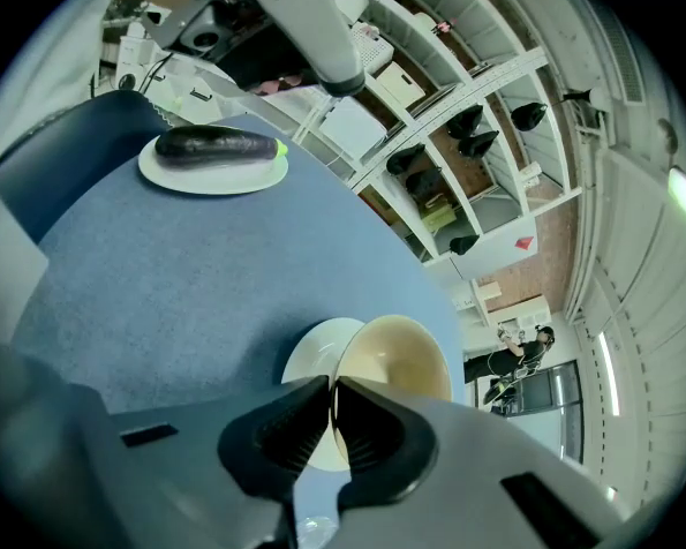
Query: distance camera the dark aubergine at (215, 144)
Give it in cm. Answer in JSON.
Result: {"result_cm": 11.9}
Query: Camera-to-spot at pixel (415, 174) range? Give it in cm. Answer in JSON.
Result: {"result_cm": 100.2}
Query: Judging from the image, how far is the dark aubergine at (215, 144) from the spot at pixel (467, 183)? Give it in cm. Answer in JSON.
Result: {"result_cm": 206.4}
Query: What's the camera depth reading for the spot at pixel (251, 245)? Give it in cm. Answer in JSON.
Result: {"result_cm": 15.3}
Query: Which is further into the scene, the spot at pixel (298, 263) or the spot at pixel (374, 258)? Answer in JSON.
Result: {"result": "spot at pixel (374, 258)"}
